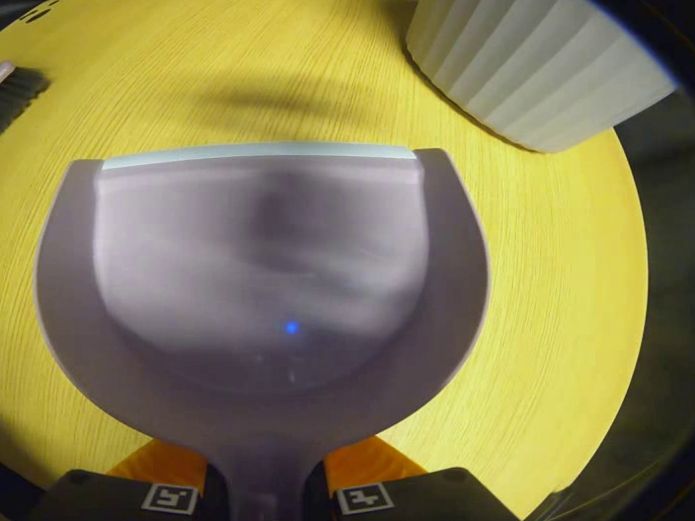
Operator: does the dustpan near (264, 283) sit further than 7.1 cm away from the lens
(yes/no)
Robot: yes
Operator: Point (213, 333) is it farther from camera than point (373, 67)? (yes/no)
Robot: no
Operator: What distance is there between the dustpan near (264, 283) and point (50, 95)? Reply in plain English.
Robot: Best guess: 23.4 cm.
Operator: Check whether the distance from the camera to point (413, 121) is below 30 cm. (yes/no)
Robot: yes
